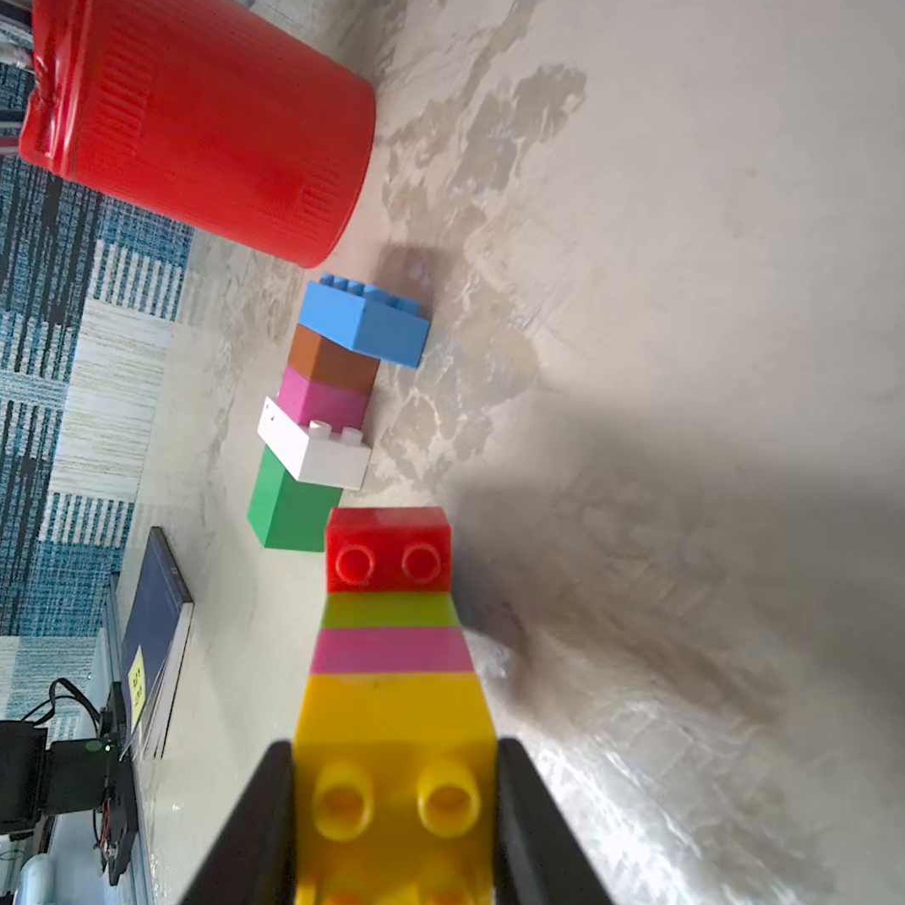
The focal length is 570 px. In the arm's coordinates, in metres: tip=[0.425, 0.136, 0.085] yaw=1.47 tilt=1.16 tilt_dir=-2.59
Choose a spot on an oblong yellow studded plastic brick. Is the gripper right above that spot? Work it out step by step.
Oblong yellow studded plastic brick: at (395, 797)
Spot straight below the gripper: (648, 755)
Error right in the image ≈ 0.011 m, after correcting for the viewing angle (in raw pixels, the point is left of the landing spot)
Error up in the image ≈ 0.000 m
Image right, in the arm's axes = (cos(yaw), sin(yaw)) = (cos(1.47), sin(1.47)) = (0.101, 0.995)
Image up, in the arm's axes = (-sin(yaw), cos(yaw)) = (-0.995, 0.101)
Move = error right × image right + error up × image up = 0.011 × (0.101, 0.995) + 0.000 × (-0.995, 0.101) = (0.001, 0.011) m
New position = tip + move = (0.425, 0.136) + (0.001, 0.011) = (0.426, 0.147) m
Distance to move = √(0.001² + 0.011²) = 0.011 m
Lined up (within 0.02 m)? 0.011 < 0.02, so yes
